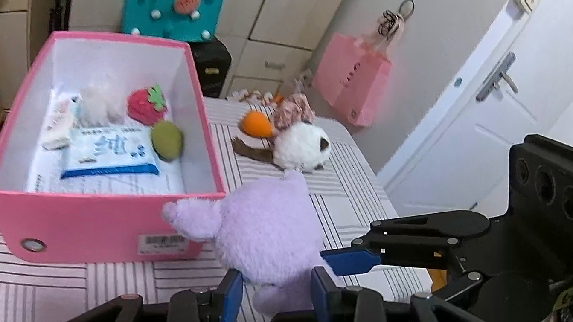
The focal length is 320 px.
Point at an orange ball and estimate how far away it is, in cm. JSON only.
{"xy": [256, 123], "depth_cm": 48.8}
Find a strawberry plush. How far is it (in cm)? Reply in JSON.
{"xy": [146, 105], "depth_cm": 40.1}
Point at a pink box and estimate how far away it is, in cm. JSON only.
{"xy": [100, 233], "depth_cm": 23.9}
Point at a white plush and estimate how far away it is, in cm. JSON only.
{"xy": [301, 147], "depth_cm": 44.7}
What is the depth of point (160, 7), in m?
0.74
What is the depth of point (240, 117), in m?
0.53
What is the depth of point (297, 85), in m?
1.36
